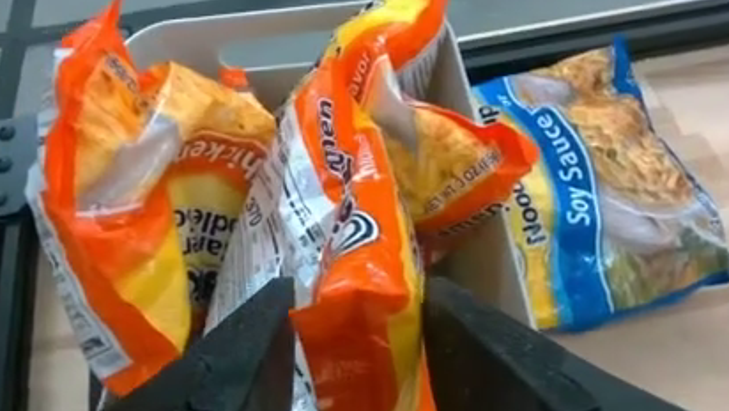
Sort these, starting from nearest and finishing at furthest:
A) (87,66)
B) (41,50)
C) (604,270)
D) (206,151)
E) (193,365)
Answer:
(193,365) → (87,66) → (206,151) → (604,270) → (41,50)

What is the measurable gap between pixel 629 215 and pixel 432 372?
0.18m

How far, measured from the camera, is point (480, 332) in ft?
0.27

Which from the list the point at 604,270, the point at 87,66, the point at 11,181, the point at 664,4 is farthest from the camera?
the point at 664,4

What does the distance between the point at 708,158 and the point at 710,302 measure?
0.08m

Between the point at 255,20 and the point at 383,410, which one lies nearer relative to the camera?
the point at 383,410

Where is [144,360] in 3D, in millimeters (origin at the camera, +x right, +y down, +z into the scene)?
(-64, 45, 161)

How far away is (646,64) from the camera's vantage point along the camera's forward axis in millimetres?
335

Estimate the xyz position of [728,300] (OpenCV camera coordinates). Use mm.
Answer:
(157, 41, 265)

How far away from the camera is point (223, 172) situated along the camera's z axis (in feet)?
0.61

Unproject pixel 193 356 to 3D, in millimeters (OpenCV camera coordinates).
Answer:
(-22, 19, 71)

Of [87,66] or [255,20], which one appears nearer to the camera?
[87,66]

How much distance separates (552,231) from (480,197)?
72 millimetres

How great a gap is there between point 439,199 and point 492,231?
26 mm

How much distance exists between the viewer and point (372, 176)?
4.44 inches

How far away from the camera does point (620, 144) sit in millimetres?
259

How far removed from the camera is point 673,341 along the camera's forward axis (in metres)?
0.26

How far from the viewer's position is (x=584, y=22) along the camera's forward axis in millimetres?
328

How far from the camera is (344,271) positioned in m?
0.10

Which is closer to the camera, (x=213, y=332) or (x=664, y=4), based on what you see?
(x=213, y=332)

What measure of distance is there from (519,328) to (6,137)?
303 mm

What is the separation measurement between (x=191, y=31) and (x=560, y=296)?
0.620 ft

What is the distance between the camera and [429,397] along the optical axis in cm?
10.7
